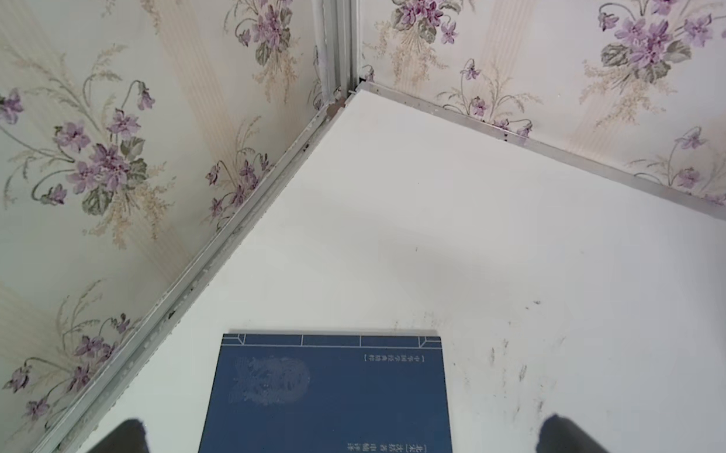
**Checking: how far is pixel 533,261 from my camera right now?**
14.8 inches

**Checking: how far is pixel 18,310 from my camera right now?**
11.2 inches

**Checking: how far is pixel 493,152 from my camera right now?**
18.0 inches

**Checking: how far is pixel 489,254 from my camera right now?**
15.0 inches

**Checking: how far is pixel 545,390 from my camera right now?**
12.3 inches

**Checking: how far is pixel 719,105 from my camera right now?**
14.6 inches

